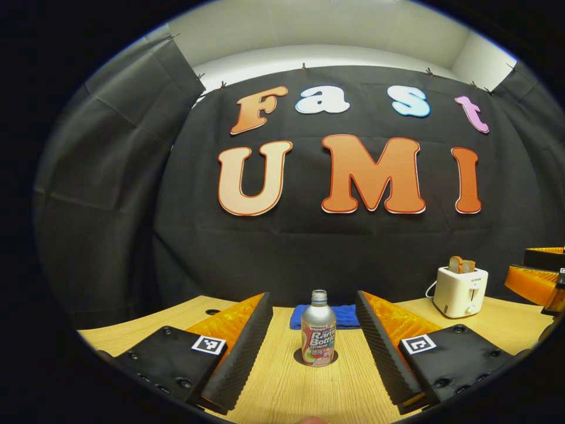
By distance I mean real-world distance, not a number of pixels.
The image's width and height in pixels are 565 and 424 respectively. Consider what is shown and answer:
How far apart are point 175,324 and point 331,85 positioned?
1.230m

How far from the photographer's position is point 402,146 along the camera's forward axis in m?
0.537

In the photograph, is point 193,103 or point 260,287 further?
point 193,103

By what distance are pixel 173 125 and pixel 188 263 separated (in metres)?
0.813

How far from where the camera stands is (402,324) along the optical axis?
70 mm

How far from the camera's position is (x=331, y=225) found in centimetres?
56.5

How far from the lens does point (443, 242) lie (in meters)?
0.446

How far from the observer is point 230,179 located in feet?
2.273

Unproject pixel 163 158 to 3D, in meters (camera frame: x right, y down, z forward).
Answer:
(-0.602, -0.297, 0.770)

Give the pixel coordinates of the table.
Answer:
(311, 394)

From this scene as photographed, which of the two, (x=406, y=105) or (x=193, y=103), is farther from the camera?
(x=193, y=103)

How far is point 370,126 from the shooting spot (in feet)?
1.943

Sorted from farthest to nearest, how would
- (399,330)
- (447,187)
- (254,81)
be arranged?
(254,81) > (447,187) > (399,330)

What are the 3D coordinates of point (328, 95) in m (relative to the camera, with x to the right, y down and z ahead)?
(0.185, -0.602, 0.682)

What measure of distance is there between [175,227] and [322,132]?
0.720 m

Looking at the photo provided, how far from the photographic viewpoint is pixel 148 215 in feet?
2.205

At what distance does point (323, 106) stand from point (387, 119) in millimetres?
276

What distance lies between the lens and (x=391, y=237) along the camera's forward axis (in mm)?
521
